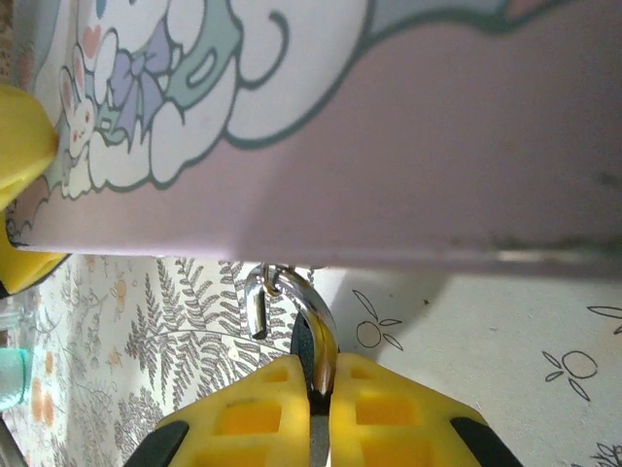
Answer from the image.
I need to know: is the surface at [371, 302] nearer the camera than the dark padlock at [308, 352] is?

no

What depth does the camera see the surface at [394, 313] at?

10.7 centimeters

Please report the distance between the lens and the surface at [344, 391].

7.3 centimeters

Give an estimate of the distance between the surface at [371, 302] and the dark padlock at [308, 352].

2.9 centimeters

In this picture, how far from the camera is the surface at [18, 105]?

7.6 centimeters

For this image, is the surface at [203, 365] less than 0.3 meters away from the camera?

yes

